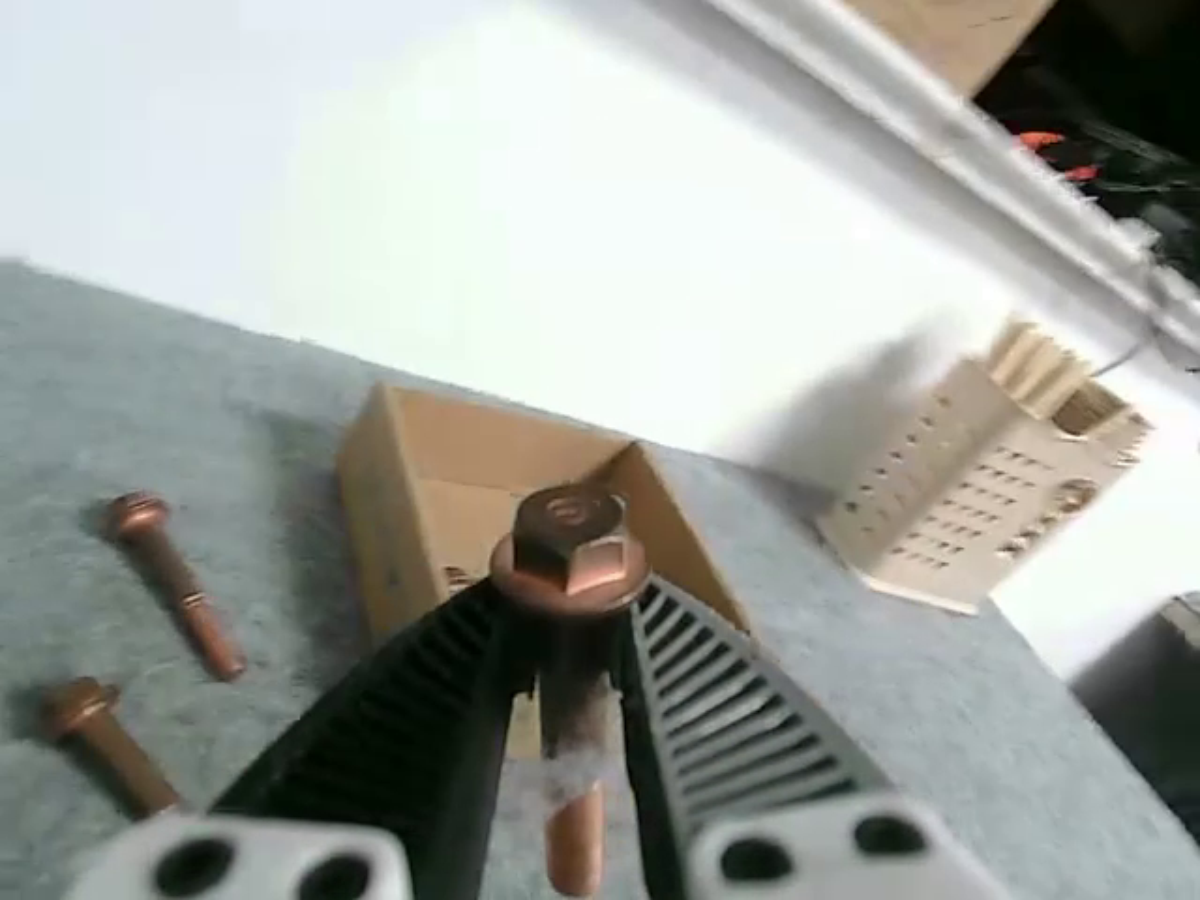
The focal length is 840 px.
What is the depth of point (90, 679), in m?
0.248
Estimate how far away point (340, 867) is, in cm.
7.3
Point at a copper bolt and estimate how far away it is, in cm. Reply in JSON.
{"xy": [569, 548], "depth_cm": 10.9}
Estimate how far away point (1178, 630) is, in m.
0.985
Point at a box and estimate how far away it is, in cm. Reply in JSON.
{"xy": [398, 516], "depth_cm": 32.5}
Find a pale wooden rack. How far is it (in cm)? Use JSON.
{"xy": [975, 482], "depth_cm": 53.7}
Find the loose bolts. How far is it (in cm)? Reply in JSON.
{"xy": [105, 737], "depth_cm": 23.4}
